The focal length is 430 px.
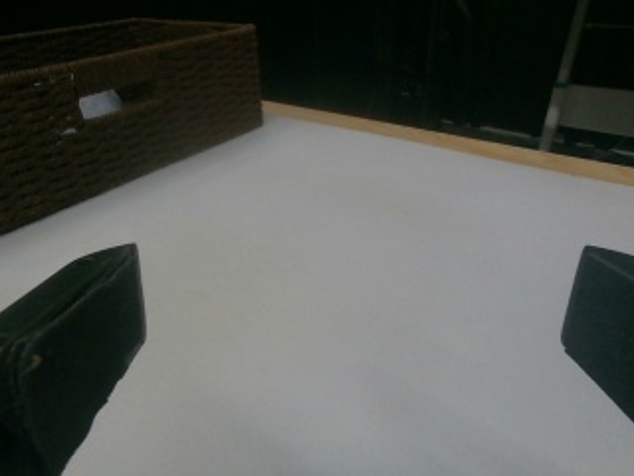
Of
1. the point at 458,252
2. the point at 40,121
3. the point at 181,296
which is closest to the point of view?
the point at 181,296

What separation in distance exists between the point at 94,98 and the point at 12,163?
0.348 feet

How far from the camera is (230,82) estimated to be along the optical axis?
19.44 inches

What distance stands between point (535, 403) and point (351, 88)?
65.67 inches

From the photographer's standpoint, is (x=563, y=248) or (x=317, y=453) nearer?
(x=317, y=453)

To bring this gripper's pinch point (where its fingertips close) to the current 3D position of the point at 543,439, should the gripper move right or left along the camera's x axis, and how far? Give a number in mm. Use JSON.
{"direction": "right", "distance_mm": 95}

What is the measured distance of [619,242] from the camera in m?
0.316

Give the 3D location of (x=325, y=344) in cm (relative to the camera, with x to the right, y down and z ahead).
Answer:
(0.5, 6.0, 24.6)

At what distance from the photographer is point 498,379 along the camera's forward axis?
0.221 m

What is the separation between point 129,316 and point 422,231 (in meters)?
0.287

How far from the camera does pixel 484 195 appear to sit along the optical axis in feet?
1.254

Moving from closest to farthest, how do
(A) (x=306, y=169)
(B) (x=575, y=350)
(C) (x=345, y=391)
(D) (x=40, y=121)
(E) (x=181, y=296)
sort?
1. (B) (x=575, y=350)
2. (C) (x=345, y=391)
3. (E) (x=181, y=296)
4. (D) (x=40, y=121)
5. (A) (x=306, y=169)

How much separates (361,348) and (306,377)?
0.036 metres

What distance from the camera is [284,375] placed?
0.749 feet

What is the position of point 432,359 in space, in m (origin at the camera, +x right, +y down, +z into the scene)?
(0.062, 0.066, 0.233)

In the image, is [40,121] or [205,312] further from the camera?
[40,121]

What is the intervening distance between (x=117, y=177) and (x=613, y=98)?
63.18 inches

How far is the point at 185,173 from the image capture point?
446mm

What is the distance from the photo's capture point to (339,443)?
0.196 meters

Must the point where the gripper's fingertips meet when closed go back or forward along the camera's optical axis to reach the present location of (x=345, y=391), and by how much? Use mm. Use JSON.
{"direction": "forward", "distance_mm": 106}

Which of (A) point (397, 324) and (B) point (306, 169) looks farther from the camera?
(B) point (306, 169)

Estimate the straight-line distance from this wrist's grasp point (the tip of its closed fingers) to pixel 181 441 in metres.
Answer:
0.142

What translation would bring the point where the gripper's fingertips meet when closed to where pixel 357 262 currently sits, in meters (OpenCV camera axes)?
(0.022, 0.011, 0.196)

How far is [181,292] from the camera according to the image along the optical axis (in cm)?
28.8

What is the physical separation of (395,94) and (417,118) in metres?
0.137

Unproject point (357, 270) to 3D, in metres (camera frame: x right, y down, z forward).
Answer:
(0.028, 0.023, 0.301)

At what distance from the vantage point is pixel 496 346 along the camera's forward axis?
0.239m
